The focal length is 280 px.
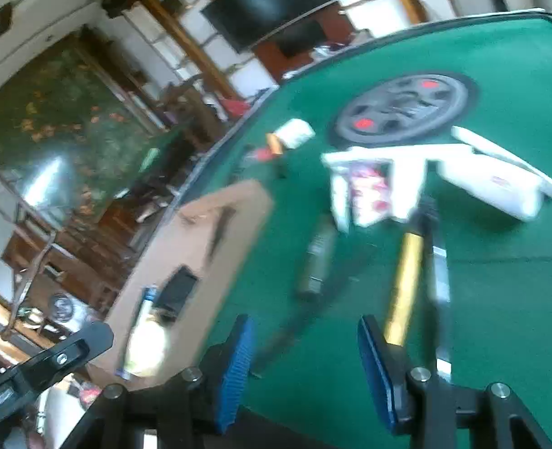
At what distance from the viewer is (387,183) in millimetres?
229

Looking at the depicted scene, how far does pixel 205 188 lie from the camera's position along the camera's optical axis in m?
0.554

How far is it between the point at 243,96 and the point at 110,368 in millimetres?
3079

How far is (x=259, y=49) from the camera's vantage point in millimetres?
2359

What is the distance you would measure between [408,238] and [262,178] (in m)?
0.266

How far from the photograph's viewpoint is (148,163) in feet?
5.834

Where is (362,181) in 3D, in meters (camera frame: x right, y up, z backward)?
(0.079, 0.041, -0.247)

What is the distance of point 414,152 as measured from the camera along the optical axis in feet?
0.703

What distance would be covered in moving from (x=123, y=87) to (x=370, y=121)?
3487 millimetres

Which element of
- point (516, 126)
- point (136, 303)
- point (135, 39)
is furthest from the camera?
point (135, 39)

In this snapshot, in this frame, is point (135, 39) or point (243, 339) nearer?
point (243, 339)

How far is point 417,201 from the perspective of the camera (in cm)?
20.0

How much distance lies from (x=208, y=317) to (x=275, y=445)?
0.423 ft

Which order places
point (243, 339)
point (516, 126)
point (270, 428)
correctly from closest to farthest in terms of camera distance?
point (243, 339), point (270, 428), point (516, 126)

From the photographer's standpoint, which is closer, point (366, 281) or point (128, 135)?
point (366, 281)

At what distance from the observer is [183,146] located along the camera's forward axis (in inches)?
73.05

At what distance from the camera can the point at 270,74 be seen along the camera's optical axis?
8.449 ft

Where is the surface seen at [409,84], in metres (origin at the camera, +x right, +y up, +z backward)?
(0.196, 0.220, -0.352)

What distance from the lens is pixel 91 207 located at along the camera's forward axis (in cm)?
243.3

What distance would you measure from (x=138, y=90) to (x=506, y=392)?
148.74 inches

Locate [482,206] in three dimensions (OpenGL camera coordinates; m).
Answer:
(0.151, 0.016, -0.165)

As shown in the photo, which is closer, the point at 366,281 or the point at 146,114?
the point at 366,281

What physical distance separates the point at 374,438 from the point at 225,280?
18.9cm
